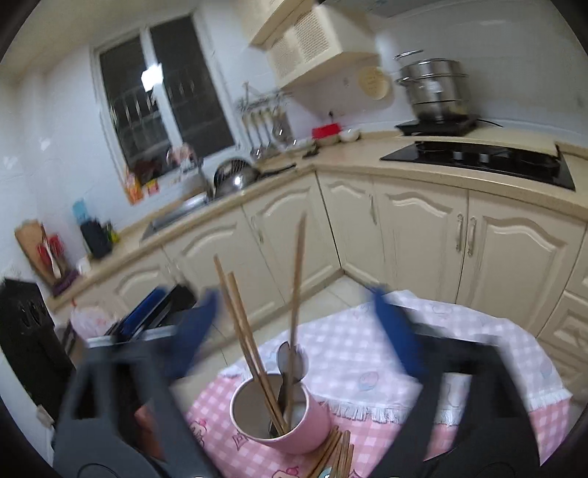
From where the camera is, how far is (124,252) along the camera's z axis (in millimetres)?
900

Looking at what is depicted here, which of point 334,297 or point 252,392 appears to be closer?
point 252,392

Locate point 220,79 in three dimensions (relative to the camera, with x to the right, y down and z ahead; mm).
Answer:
(-551, -1068, 1340)

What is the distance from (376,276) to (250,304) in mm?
713

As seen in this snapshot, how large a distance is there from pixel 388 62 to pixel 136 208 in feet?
6.054

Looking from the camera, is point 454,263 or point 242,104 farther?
point 242,104

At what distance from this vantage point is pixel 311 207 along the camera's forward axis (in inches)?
48.87

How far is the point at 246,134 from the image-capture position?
152.3 cm

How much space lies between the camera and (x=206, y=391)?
28.2 centimetres

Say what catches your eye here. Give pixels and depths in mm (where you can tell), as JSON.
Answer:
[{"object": "pink-and-white checked cloth", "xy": [368, 368], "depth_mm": 259}, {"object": "dark spoon", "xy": [284, 360], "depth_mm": 182}, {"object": "pink cup", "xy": [311, 427]}]

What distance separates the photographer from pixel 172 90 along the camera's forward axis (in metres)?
1.248

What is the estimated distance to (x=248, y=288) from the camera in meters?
1.177

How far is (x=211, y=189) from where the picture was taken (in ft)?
4.523

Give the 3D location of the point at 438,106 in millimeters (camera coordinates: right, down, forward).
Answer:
(532, -447, 635)

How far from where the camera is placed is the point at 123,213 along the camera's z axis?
1214mm

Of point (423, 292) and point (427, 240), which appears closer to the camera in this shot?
point (427, 240)

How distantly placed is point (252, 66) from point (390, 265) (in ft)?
5.406

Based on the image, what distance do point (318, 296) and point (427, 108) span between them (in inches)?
48.09
